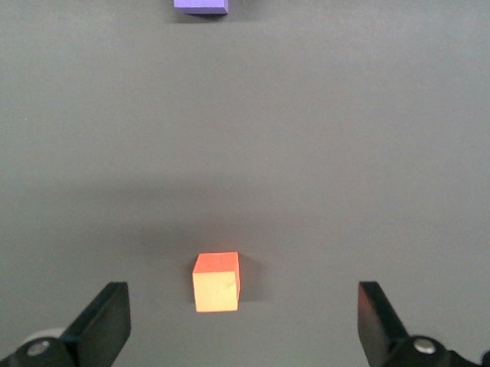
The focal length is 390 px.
Tell me how wide the orange block is.

Around 2.6 in

